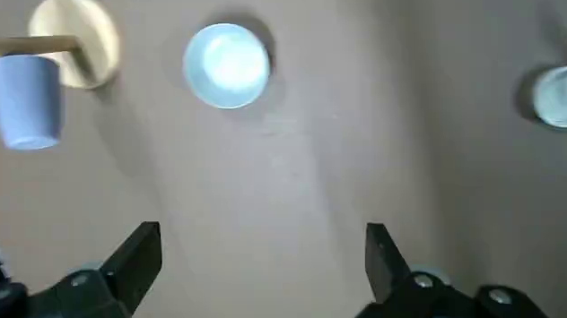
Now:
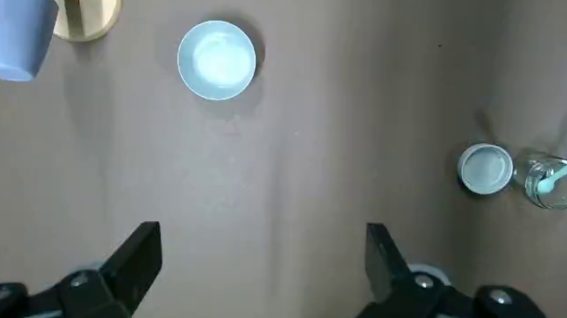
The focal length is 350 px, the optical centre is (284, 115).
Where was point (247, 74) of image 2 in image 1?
[261, 72]
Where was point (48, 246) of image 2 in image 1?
hidden
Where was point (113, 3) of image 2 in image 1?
[113, 39]
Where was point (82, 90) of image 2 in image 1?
[115, 131]
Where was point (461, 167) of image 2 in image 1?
[538, 100]
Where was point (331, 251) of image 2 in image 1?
[406, 228]
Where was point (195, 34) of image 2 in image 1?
[196, 45]
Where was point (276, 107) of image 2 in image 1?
[304, 95]
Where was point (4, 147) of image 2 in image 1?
[69, 200]
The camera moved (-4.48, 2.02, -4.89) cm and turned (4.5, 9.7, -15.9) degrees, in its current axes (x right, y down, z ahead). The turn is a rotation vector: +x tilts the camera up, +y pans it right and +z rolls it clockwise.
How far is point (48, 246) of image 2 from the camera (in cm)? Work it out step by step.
Match in image 1: hidden, so can't triangulate
Estimated depth ≈ 62.4 cm
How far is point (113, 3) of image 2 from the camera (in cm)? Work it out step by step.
Match in image 1: (113, 39)
Lens distortion: small
Corrected for the turn = (113, 39) rotated by (-4.5, -9.7, 15.9) degrees = (65, 5)
Shift in x = 65 − 113 = -48 px
Pixels from centre = 65 − 284 = -219 px
Depth = (focal length × move right − pixels from centre × move ahead) ÷ shift = (350 × (-4.48) − (-219) × (-4.89)) ÷ (-48) = (-1568 − 1070.91) ÷ (-48) = -2638.91 ÷ (-48) = 55.0 cm
